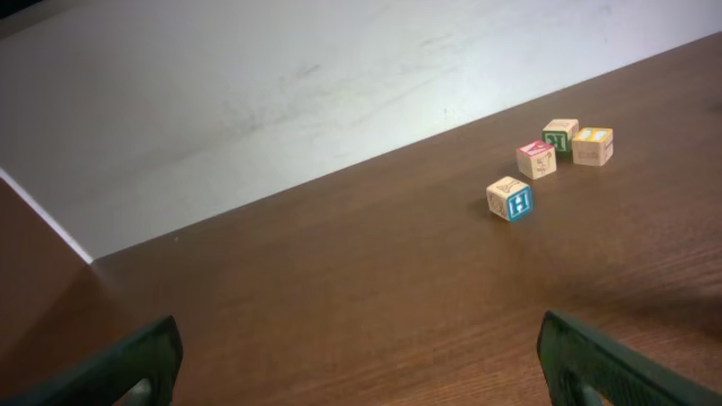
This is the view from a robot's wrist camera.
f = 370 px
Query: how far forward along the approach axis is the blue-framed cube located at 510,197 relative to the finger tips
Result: 25.4 centimetres
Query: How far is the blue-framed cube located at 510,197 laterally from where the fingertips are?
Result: Right 14.5 centimetres
